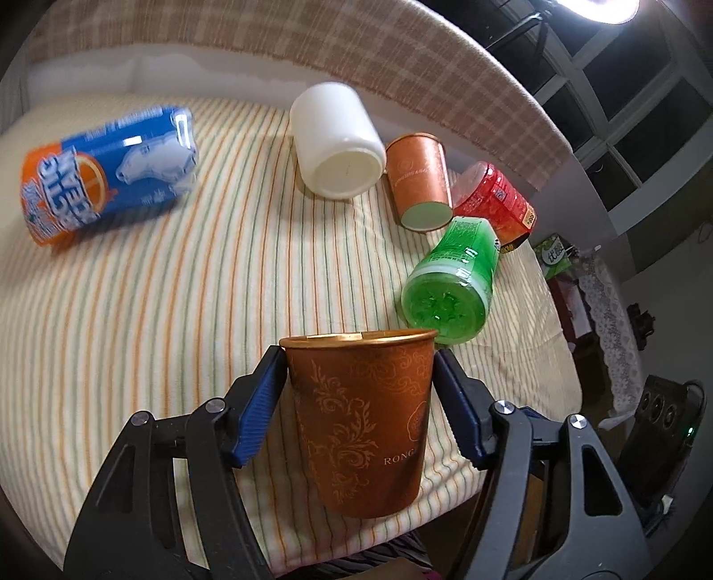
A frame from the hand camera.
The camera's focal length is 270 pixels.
<question>What's the straight distance from the white cup at [335, 143] over to the green bottle at [452, 287] in inches?</question>
<answer>5.0 inches</answer>
<question>Camera distance of the striped cloth at [155, 321] in inches?</question>
<answer>4.8 inches</answer>
<question>Estimate the real-world distance between the red bottle at [495, 203] and the brown paper cup at [368, 419]. Measure in inches.</question>
<answer>10.7 inches</answer>
<question>what is distance of the green bottle at [452, 287] to the camera
Measure in inches.</question>
<answer>6.6 inches</answer>
<question>Between the spot at pixel [301, 284] and the striped cloth at [155, 321], how far is it in inches?</question>
<answer>3.9 inches</answer>
<question>Camera-to-spot at pixel [371, 290] range in inches?</question>
<answer>8.1 inches</answer>
<question>Along the viewing direction, how far away is the brown paper cup at [368, 419] in inches?</question>
<answer>3.4 inches</answer>
<question>What depth would a depth sensor at the camera report for the spot at pixel [275, 147] in inches?</question>
<answer>9.1 inches</answer>
